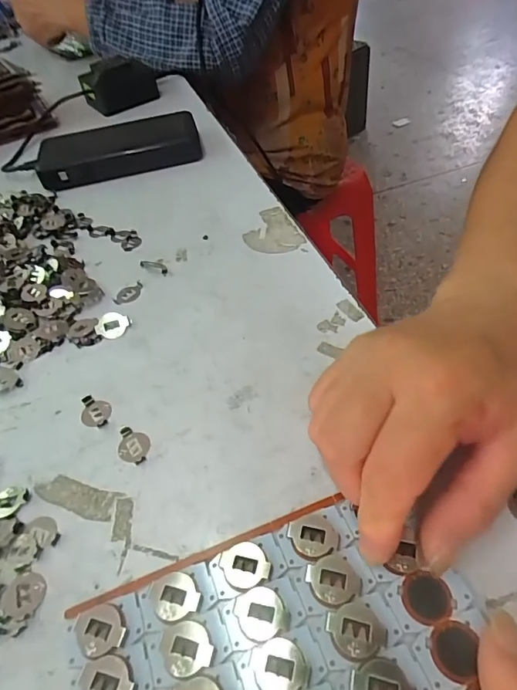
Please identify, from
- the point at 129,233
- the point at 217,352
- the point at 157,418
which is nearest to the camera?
the point at 157,418

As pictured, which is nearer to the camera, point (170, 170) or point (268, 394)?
point (268, 394)

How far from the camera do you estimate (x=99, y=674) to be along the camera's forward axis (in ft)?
0.524

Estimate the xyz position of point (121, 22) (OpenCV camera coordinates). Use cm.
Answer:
(-17.7, -41.7, 56.8)

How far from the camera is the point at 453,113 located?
2.139 metres

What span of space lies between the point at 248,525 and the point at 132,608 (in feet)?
0.183

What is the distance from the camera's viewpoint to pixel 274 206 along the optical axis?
0.364 meters

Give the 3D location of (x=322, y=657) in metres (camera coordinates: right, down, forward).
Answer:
(0.023, 0.113, 0.159)

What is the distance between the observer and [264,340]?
26.6cm

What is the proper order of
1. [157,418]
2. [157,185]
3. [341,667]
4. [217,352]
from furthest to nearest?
1. [157,185]
2. [217,352]
3. [157,418]
4. [341,667]

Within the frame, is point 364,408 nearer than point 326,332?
Yes

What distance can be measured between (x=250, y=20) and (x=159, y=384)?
20.80 inches

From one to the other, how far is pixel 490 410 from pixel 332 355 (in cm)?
10.4

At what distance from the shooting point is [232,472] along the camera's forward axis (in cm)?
21.2

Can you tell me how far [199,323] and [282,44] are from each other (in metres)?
0.577

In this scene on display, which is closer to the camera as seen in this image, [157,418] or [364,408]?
[364,408]

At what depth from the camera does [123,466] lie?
8.67 inches

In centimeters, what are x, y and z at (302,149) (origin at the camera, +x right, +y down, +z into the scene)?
(7.9, -34.6, 77.7)

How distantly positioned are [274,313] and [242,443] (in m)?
0.093

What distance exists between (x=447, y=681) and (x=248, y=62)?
67.9 centimetres

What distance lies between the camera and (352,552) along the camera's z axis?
0.595ft

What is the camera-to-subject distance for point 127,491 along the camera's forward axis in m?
0.212

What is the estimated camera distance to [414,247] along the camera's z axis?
150.8cm
